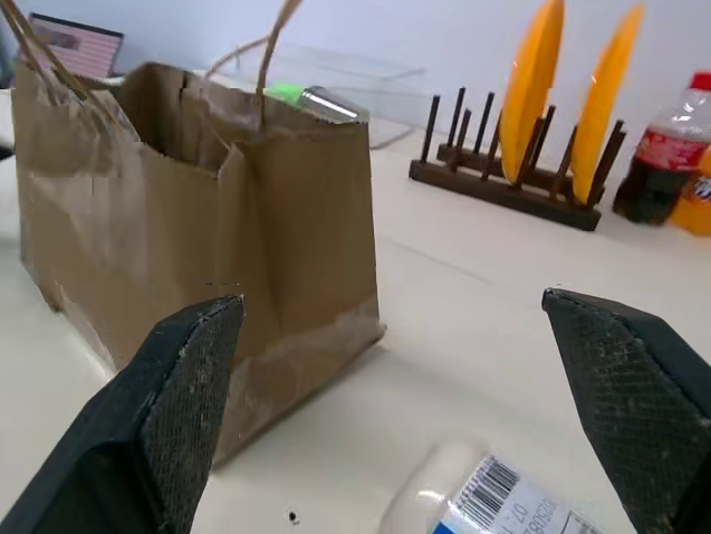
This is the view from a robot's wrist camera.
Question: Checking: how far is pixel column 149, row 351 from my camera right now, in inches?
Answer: 2.8 inches

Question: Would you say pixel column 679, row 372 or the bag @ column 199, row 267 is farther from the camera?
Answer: the bag @ column 199, row 267

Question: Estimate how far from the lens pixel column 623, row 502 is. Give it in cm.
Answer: 7.7 centimetres

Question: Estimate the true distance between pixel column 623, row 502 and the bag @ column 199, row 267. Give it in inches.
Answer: 5.2 inches

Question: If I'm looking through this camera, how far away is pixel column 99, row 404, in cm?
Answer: 6.1 centimetres

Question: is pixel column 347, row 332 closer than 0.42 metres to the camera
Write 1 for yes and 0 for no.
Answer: 1

